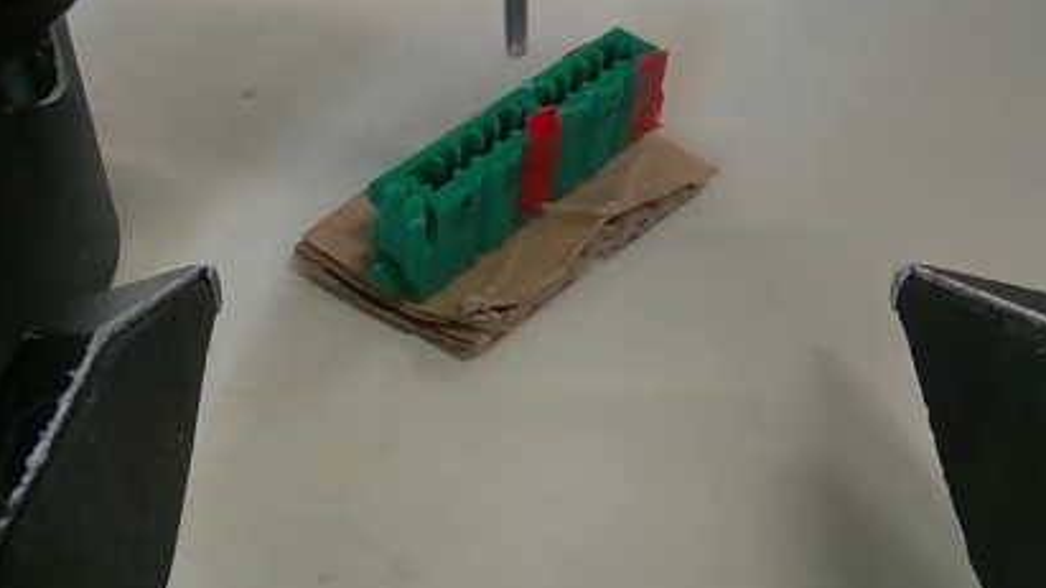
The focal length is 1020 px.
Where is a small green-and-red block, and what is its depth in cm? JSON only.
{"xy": [449, 202], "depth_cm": 11.7}
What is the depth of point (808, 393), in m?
0.118
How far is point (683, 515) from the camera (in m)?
0.105
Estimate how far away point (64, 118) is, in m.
0.109
